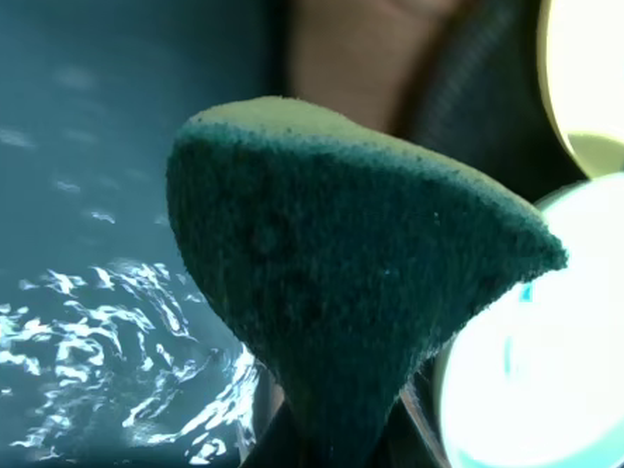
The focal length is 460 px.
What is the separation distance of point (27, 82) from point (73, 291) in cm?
8.6

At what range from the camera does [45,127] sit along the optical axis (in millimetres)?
188

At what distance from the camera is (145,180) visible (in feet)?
0.65

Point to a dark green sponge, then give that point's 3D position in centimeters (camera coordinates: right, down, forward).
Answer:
(339, 255), at (0.4, 0.3, 6.2)

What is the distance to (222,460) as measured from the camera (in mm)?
226

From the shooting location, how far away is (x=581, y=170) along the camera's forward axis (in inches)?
8.99

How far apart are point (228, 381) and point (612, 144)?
23.1cm

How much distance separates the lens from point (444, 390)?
0.729 feet

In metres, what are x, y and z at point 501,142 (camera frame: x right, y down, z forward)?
(0.098, -0.047, 0.230)

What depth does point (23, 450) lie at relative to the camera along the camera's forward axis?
0.21 meters

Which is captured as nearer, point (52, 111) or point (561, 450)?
point (52, 111)

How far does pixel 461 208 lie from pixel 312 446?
41mm

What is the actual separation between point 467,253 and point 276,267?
27 millimetres

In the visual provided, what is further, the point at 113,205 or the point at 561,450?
the point at 561,450

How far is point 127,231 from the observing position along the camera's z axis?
7.89 inches

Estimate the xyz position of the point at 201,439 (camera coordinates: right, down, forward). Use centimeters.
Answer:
(-5.3, 10.0, 22.3)

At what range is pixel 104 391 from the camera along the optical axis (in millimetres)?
209

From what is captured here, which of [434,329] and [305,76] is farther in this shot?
[305,76]
